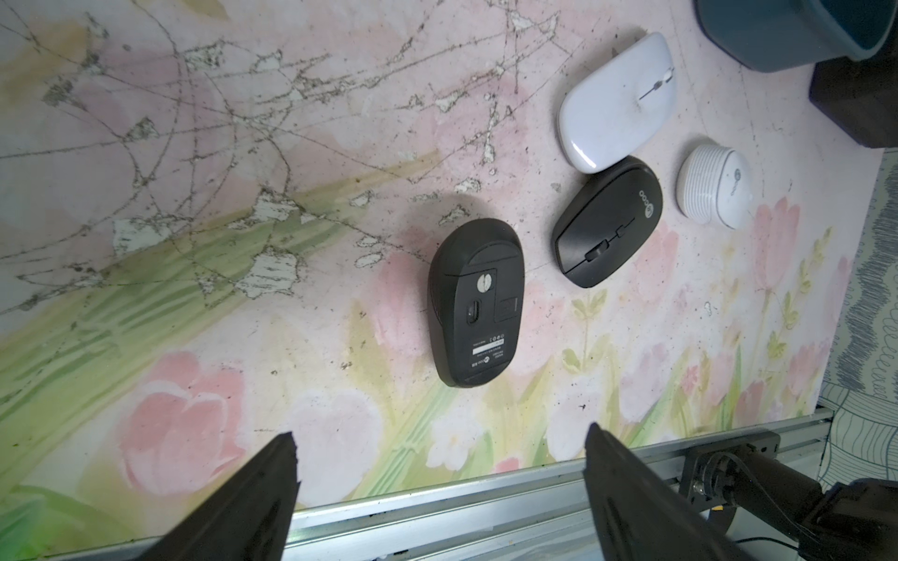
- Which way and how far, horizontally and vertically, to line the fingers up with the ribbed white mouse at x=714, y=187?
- Jog 217 millimetres right and 32 millimetres up.
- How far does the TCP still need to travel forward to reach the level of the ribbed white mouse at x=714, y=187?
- 190 millimetres from the fingertips.
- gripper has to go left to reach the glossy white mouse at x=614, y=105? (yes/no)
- No
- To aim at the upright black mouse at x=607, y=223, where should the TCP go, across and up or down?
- It needs 109 millimetres right and 22 millimetres up.
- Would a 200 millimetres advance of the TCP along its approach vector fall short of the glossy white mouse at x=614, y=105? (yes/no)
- No
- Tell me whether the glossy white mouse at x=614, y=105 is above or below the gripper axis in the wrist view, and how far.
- Approximately 87 millimetres up.
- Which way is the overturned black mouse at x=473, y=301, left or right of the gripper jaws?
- For the overturned black mouse at x=473, y=301, it's right.
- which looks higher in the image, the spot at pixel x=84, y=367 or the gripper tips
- In the image, the spot at pixel x=84, y=367 appears higher than the gripper tips.
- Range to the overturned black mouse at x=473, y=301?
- Around 169 millimetres.
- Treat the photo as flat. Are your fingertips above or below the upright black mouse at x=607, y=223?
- In the photo, the fingertips are below the upright black mouse at x=607, y=223.
